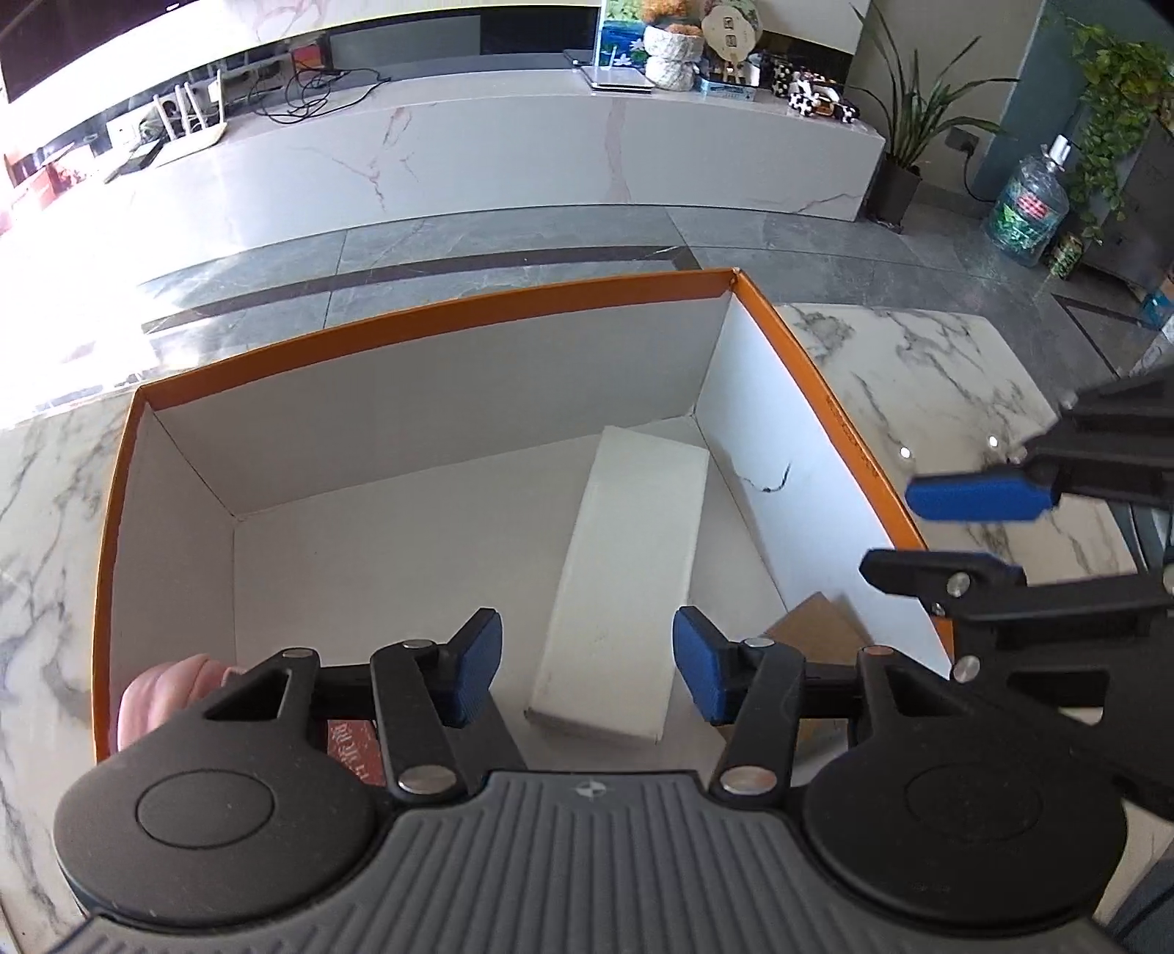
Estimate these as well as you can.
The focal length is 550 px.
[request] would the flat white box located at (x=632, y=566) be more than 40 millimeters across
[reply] Yes.
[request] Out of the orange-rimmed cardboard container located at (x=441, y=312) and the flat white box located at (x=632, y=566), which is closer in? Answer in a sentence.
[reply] Weighing the orange-rimmed cardboard container located at (x=441, y=312) against the flat white box located at (x=632, y=566) for camera distance, the nearer is the orange-rimmed cardboard container.
